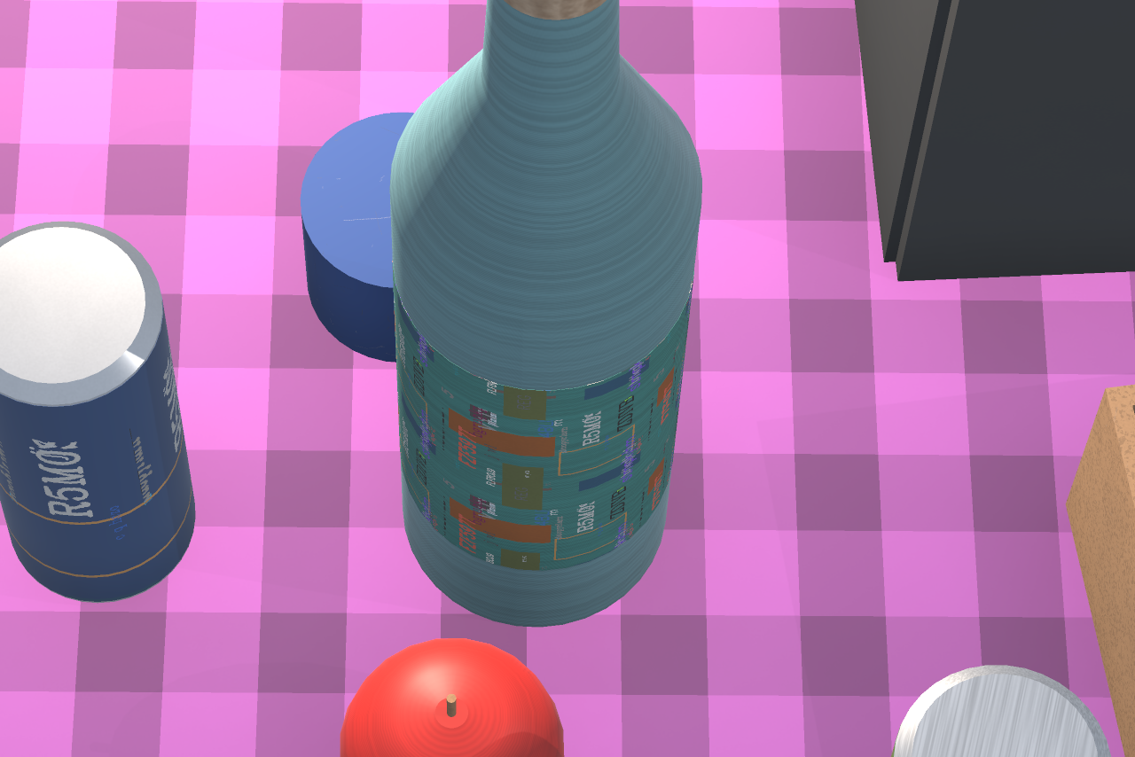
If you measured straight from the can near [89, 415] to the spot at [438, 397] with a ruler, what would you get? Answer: 89 mm.
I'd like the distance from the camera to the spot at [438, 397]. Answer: 935 mm.
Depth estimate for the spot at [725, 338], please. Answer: 1085 mm.
